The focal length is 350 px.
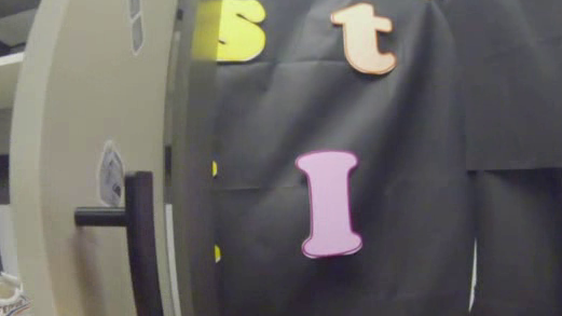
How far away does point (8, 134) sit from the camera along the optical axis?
0.597 meters

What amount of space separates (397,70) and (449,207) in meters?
0.478

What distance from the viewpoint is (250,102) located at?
3.087 feet

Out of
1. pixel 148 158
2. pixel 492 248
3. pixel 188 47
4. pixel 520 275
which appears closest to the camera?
pixel 148 158

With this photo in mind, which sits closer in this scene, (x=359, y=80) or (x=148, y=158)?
(x=148, y=158)

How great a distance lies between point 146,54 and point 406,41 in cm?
90.2

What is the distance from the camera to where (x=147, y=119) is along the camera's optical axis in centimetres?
28.0

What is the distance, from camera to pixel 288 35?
0.968 m

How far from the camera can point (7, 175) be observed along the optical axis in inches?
23.18

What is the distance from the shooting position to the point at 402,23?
96.5 cm

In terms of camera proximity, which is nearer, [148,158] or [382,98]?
[148,158]

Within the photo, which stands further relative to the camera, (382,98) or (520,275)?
(382,98)

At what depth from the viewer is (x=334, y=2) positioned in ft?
3.210

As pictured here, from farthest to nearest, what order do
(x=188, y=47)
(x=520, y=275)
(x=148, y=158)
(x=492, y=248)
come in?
(x=492, y=248) → (x=520, y=275) → (x=188, y=47) → (x=148, y=158)

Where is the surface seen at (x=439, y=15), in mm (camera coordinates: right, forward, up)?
(504, 965, 551)

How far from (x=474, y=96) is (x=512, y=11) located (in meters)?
0.317

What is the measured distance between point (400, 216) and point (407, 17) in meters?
0.704

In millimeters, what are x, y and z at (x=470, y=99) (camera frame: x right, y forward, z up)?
(543, 885, 209)

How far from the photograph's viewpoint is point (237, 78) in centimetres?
94.1

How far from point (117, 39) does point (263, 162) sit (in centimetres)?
74.3

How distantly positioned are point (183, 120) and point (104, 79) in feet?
0.591

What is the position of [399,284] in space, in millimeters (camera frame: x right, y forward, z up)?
(346, 898, -409)

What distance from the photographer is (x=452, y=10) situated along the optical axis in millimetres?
911
